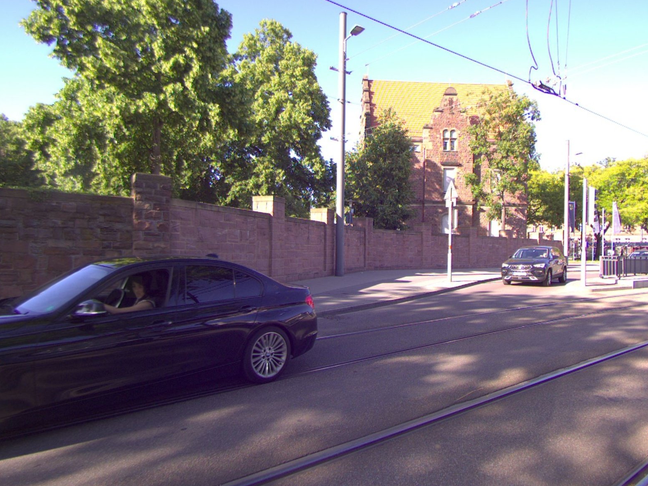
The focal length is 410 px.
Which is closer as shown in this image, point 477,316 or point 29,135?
point 477,316

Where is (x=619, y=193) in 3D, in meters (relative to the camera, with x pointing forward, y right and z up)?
(48.84, 36.24, 5.78)

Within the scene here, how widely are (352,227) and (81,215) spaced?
12.8m

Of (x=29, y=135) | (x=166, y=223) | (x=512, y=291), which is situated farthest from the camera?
(x=29, y=135)

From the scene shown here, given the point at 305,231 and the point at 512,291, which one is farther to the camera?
the point at 305,231

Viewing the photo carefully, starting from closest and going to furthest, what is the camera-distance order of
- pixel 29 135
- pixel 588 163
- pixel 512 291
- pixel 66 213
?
pixel 66 213 < pixel 512 291 < pixel 29 135 < pixel 588 163

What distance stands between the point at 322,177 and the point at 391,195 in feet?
34.6

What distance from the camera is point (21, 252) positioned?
8.05 m

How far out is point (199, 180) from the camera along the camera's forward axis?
3688cm

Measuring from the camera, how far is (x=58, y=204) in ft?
27.4

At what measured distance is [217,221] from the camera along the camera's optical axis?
424 inches

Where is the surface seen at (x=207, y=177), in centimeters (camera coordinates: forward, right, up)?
(3863, -1073, 584)

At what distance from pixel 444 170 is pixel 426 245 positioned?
21373 millimetres

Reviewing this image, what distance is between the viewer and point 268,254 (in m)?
13.0

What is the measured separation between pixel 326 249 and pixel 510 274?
25.1 ft

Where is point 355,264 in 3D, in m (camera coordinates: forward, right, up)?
(20.19, 1.57, -1.00)

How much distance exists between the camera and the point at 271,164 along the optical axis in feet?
106

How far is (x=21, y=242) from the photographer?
8086 mm

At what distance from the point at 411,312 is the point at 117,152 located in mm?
16879

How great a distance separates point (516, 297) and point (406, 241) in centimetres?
1158

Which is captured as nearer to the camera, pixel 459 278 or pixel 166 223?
pixel 166 223

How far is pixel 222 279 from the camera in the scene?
14.9ft

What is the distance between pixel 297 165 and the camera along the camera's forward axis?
34.1 meters
